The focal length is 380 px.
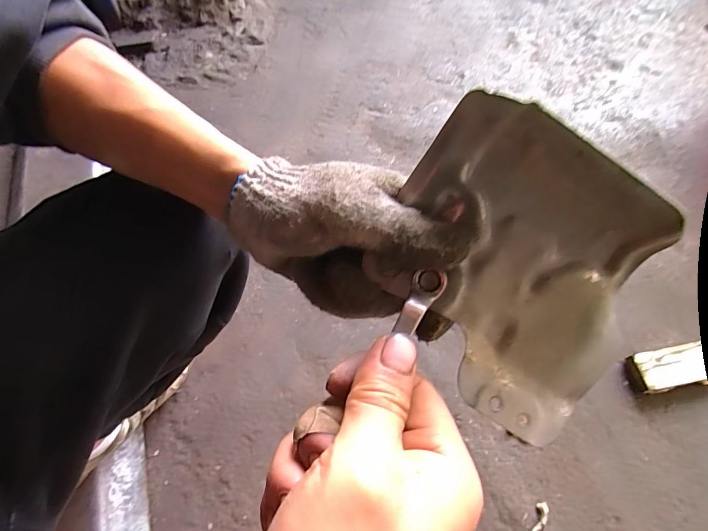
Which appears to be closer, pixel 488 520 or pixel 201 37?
pixel 488 520

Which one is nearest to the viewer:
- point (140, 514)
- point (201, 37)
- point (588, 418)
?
point (140, 514)

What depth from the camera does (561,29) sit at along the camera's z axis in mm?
1065

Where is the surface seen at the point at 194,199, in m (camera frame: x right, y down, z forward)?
(-0.099, -0.041, 0.233)

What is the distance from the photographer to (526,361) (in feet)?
0.607

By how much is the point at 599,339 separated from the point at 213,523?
1.839 ft

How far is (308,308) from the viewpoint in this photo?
26.12 inches

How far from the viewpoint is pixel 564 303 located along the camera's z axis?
18.4 cm

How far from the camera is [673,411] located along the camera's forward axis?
1.954ft

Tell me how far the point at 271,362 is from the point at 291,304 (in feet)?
0.347

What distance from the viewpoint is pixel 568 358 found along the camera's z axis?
18.4 cm

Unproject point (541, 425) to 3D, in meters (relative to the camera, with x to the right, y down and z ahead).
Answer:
(0.089, 0.076, 0.178)

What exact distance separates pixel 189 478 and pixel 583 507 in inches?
22.21

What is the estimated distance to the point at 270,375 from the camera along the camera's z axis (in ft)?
1.994

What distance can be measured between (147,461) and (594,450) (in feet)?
2.195

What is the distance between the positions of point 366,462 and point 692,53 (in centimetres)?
143.9

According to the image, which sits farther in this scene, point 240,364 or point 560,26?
point 560,26

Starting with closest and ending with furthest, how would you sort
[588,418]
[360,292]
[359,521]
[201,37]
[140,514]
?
1. [359,521]
2. [360,292]
3. [140,514]
4. [588,418]
5. [201,37]

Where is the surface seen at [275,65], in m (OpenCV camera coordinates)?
(-0.205, -0.528, 0.992)

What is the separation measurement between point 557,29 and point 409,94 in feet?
1.744

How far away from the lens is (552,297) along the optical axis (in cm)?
18.4

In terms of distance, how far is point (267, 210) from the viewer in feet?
0.597

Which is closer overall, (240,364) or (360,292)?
(360,292)
